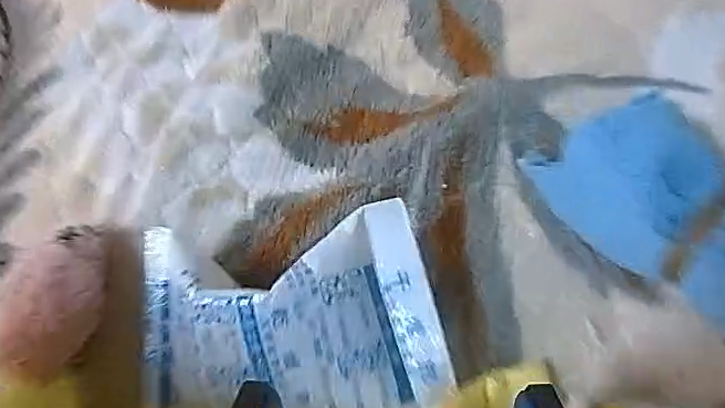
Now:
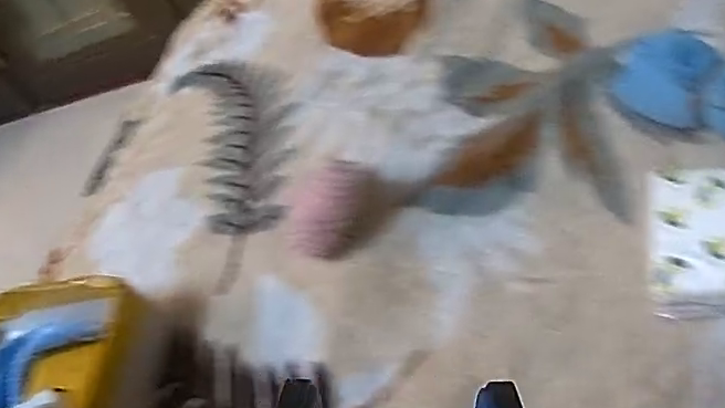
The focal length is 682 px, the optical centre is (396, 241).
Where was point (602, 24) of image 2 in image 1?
[530, 27]
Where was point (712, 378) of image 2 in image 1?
out of view
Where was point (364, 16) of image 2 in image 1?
out of view
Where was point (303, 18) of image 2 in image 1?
out of view
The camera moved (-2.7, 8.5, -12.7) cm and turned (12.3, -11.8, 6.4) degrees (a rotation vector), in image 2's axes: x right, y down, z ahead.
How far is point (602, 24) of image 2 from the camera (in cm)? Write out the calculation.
In image 1: (530, 27)
Lens distortion: too large to triangulate
Depth by eye ~ 34.1 cm
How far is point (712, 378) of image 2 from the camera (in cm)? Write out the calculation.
In image 1: out of view, so can't triangulate
Depth by eye ~ 22.1 cm
